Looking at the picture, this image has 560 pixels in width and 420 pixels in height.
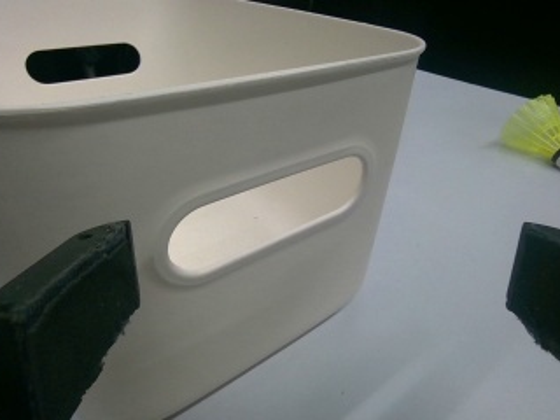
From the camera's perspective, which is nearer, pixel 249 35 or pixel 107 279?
pixel 107 279

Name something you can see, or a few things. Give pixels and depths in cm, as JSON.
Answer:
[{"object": "white bin", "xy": [181, 175], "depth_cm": 11.2}]

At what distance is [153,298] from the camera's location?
12.8cm

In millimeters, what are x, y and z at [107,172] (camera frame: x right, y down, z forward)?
(-44, -10, 99)

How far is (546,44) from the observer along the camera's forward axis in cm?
60.2

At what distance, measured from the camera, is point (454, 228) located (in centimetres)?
30.1

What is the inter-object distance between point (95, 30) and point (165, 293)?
0.258m

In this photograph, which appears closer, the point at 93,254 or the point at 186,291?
the point at 93,254

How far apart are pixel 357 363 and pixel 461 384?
53 mm

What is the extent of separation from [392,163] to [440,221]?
0.151m

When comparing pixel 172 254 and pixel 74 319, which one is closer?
pixel 74 319

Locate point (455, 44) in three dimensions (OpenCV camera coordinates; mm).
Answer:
(334, -313, 708)

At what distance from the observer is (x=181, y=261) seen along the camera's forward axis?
26.0 cm

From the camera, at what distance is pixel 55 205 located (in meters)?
0.097

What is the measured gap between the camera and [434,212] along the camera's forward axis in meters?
0.319

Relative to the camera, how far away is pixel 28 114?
0.276 ft

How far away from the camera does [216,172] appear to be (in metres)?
0.119

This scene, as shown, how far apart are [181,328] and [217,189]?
0.058m
